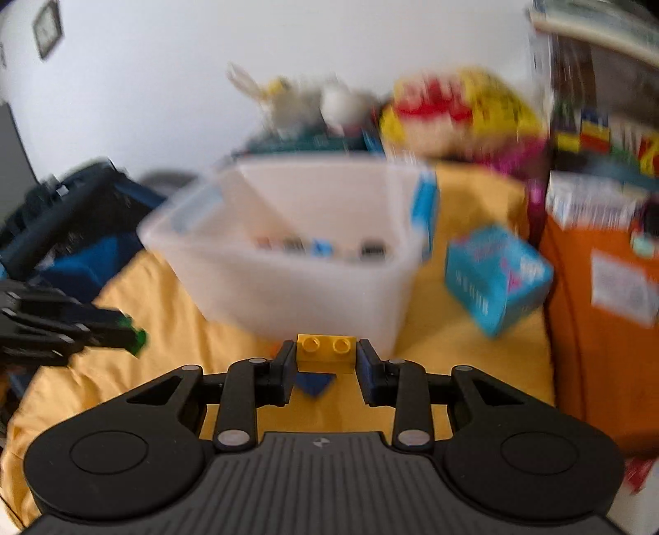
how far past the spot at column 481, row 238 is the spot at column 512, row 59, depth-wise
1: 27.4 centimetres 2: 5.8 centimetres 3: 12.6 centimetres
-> 3
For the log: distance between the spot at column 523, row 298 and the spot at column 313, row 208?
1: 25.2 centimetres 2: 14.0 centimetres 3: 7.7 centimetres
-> 1
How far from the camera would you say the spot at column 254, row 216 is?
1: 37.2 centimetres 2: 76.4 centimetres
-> 1
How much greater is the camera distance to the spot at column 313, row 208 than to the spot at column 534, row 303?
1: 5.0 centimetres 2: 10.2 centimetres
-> 2
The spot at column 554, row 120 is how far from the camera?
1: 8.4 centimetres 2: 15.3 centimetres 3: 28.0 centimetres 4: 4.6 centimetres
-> 3
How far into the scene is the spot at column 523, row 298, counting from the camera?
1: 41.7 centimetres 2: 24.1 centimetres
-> 2
